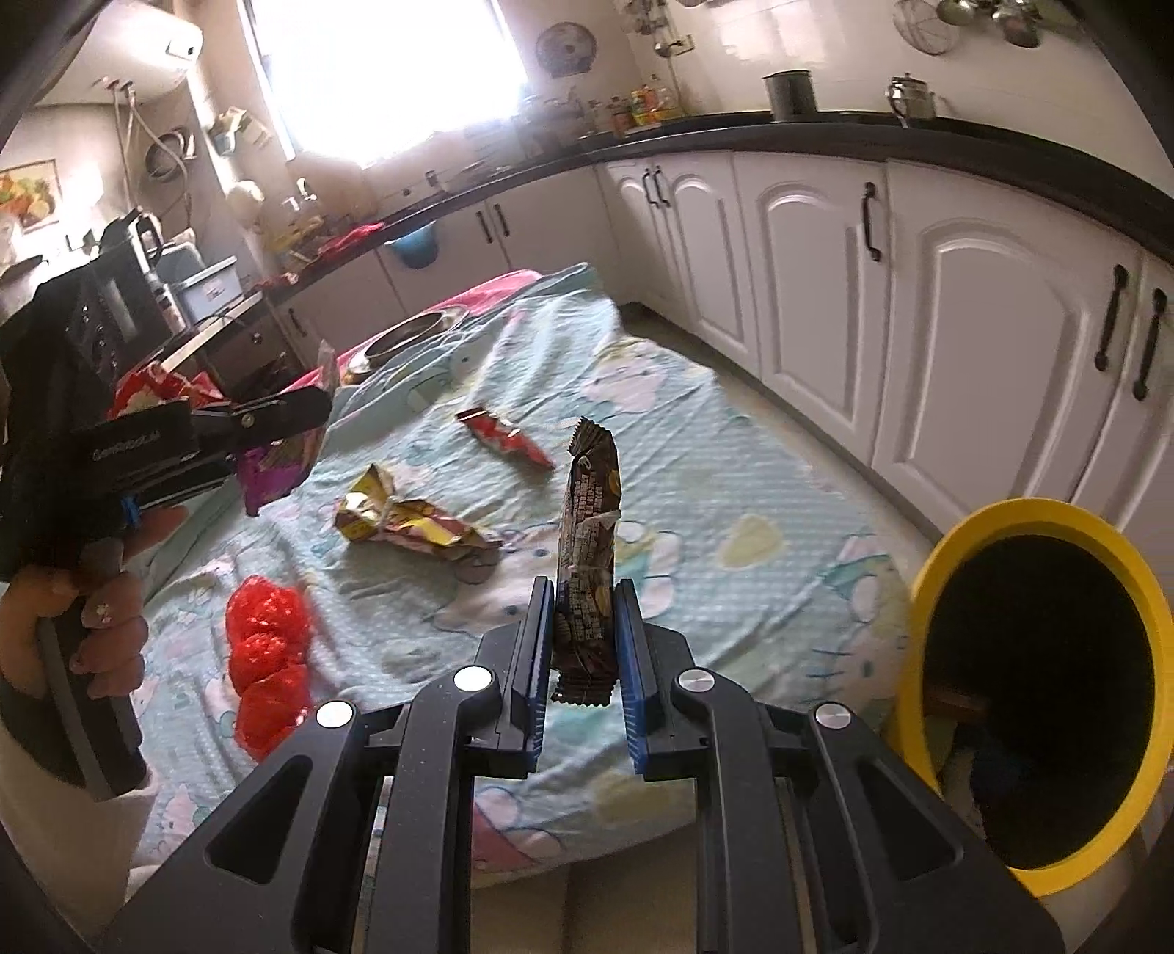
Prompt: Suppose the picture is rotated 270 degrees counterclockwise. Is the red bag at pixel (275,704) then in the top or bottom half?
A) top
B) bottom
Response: A

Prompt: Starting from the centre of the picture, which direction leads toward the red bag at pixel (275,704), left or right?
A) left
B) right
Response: A

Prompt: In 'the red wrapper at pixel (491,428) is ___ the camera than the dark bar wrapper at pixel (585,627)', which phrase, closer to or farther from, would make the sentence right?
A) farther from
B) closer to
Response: A

